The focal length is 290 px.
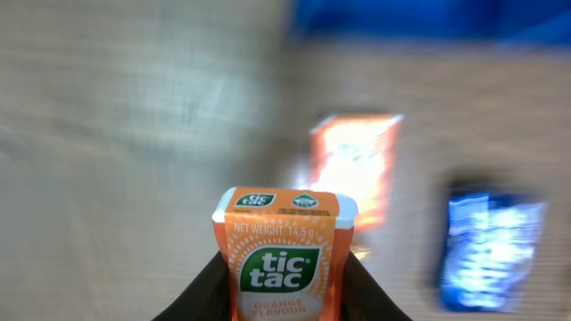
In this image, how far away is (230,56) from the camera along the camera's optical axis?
166 millimetres

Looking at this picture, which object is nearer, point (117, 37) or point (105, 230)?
point (117, 37)

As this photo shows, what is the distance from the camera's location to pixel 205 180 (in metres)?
0.181

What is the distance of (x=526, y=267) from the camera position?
196 millimetres

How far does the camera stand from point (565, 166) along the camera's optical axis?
182mm

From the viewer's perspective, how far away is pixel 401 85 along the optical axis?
0.557 feet

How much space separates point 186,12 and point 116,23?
40 millimetres

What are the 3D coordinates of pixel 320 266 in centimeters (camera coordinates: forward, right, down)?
(6.8, 1.0, 2.5)

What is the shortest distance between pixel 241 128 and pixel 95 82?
0.089 m

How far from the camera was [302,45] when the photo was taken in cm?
16.5

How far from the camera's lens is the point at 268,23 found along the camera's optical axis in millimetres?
162

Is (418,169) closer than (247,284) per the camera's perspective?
No

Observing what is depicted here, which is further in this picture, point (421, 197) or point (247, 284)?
point (421, 197)

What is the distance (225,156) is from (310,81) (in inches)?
2.68

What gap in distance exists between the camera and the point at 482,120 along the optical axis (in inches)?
6.88

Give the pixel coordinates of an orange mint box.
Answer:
(284,259)

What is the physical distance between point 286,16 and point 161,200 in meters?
0.134

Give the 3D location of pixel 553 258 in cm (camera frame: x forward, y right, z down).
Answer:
(19.5, 18.6, 6.6)
